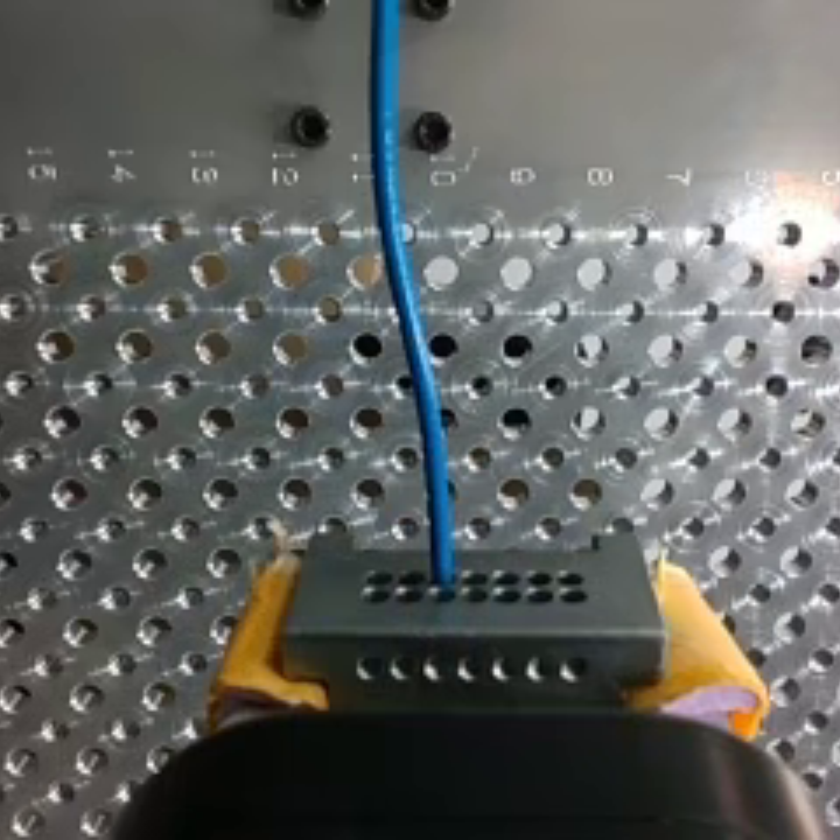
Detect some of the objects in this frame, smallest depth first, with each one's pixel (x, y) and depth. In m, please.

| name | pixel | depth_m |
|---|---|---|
| black bolt | [309, 127] | 0.262 |
| black bolt | [432, 134] | 0.264 |

